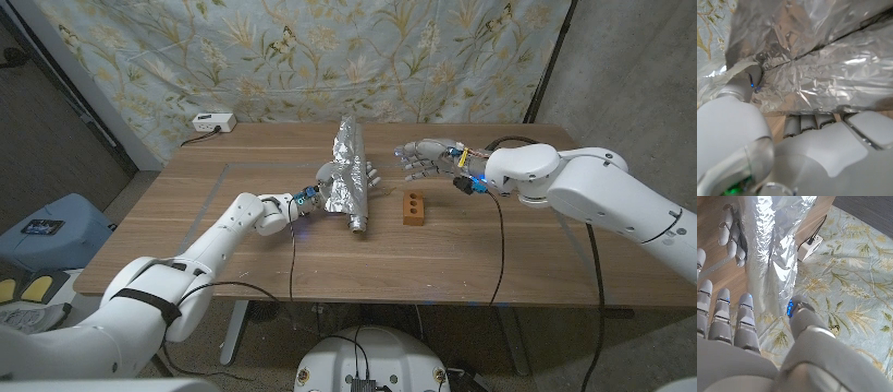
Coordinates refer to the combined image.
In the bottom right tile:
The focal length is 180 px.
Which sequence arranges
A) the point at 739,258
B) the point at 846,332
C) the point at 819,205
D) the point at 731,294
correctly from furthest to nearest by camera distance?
1. the point at 819,205
2. the point at 846,332
3. the point at 731,294
4. the point at 739,258

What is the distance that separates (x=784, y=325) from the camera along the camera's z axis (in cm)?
63.6

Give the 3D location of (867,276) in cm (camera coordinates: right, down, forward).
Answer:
(28.8, -6.9, 90.4)

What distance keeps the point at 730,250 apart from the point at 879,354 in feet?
1.93

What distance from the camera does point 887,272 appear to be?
99.1 centimetres

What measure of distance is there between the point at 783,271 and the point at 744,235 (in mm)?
77

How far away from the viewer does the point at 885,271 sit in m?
0.99

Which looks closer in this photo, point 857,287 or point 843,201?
point 857,287

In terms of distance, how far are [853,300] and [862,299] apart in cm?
3.4

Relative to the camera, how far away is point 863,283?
84.5cm

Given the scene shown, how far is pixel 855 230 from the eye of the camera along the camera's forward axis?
103.8 centimetres

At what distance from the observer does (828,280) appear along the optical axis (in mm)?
831

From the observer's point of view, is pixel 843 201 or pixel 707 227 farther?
pixel 843 201

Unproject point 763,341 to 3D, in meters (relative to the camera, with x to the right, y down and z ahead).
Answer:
(-0.104, 0.146, 0.584)

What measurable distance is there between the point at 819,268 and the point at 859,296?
0.20 meters

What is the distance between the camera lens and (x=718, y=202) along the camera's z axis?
0.30 m

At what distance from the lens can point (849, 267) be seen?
0.94 metres

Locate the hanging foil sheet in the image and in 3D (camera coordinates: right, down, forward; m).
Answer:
(777, 223), at (-0.025, -0.086, 0.243)
